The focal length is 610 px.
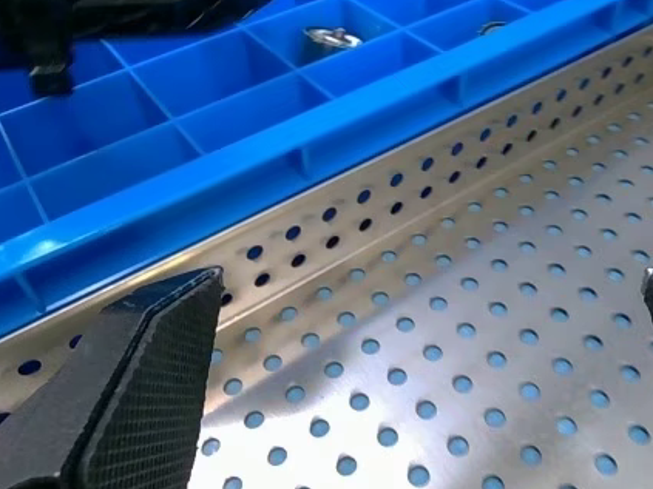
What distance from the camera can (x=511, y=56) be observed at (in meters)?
0.265

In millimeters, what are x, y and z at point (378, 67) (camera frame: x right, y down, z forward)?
(26, -87, 295)

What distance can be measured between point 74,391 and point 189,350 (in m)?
0.021

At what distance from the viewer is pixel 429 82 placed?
23.8 centimetres

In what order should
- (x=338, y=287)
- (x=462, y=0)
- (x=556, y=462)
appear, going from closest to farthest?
(x=556, y=462)
(x=338, y=287)
(x=462, y=0)

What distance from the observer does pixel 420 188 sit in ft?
0.810

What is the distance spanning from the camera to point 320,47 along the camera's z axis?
1.023 feet

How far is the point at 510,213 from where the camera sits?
25.6 centimetres

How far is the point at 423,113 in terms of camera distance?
9.98 inches

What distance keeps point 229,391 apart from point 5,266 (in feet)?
0.270

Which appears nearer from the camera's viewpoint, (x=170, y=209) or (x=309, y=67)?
(x=170, y=209)

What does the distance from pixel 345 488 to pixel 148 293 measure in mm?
125

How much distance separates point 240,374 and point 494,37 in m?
0.175

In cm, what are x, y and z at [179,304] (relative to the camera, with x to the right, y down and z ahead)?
(-2.0, 0.8, 8.5)

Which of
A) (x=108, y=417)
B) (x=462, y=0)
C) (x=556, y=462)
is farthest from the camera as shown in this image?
(x=462, y=0)

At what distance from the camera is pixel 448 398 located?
8.03 inches

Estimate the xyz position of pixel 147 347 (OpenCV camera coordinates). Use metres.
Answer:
(-0.022, 0.012, 0.075)

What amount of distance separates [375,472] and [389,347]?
4.6 centimetres

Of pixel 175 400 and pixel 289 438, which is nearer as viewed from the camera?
pixel 175 400

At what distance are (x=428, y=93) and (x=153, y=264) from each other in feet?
0.425

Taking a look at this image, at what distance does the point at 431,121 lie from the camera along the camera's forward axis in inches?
10.08

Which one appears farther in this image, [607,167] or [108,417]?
[607,167]

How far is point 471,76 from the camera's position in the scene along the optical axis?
256 millimetres
